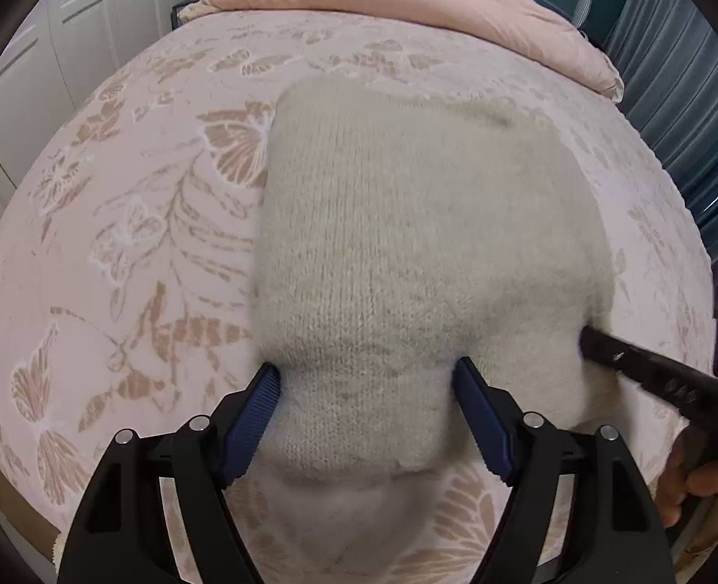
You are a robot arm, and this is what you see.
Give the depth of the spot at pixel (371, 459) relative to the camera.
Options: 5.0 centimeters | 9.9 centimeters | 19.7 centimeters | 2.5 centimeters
9.9 centimeters
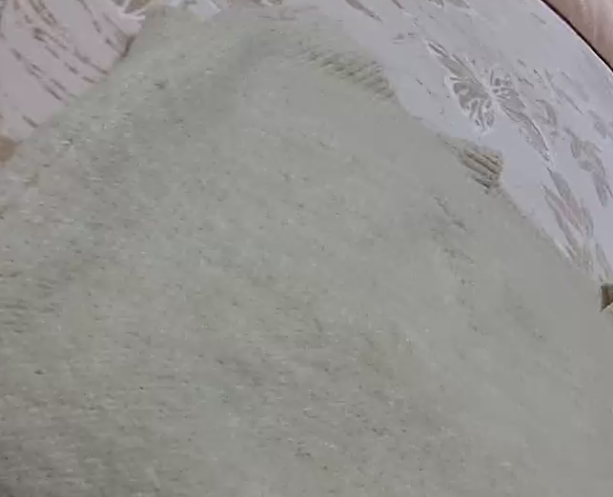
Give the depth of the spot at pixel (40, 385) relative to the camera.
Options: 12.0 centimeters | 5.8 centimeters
12.0 centimeters
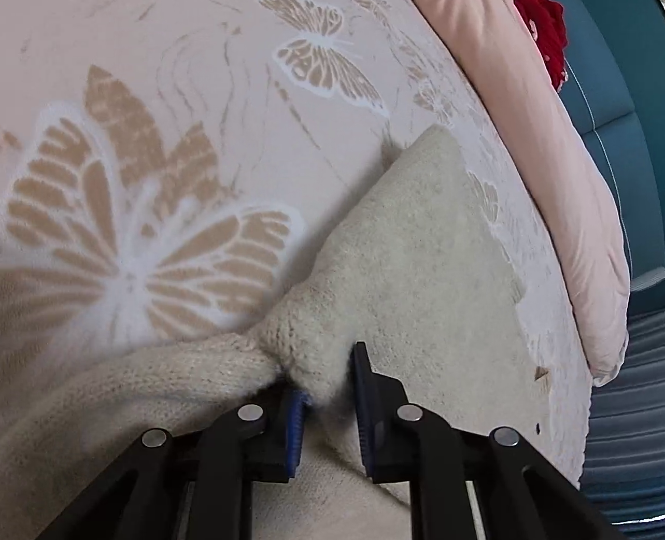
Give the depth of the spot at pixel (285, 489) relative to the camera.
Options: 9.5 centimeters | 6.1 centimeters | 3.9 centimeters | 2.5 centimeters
9.5 centimeters
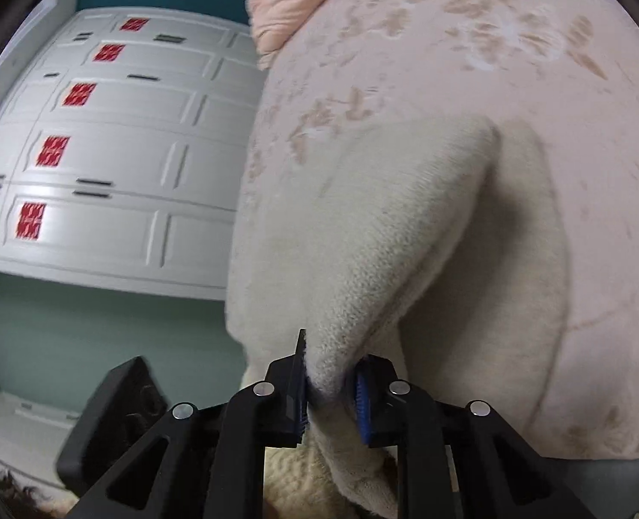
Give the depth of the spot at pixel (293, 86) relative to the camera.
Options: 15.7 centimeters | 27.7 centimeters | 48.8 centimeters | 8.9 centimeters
48.8 centimeters
